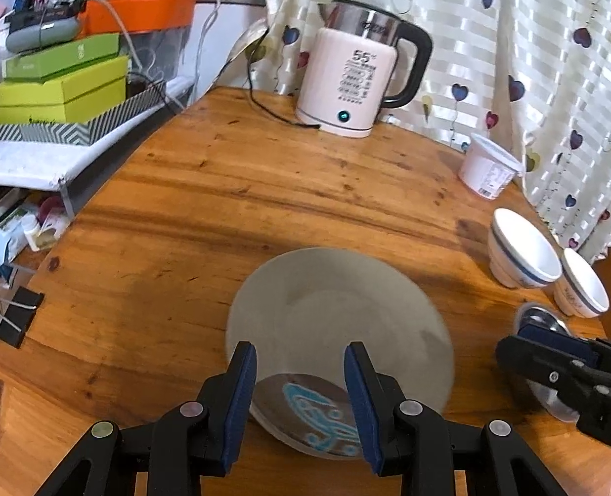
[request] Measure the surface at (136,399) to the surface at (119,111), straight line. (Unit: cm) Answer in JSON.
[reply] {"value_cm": 41.5}
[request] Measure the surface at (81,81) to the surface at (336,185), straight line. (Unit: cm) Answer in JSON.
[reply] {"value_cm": 39.7}
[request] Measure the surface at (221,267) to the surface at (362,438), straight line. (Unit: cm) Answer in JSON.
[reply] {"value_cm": 18.5}
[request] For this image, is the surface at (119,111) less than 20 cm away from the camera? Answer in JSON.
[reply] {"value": false}
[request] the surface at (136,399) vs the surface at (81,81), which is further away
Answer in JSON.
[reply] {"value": "surface at (81,81)"}
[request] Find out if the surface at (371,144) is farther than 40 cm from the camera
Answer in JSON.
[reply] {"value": true}
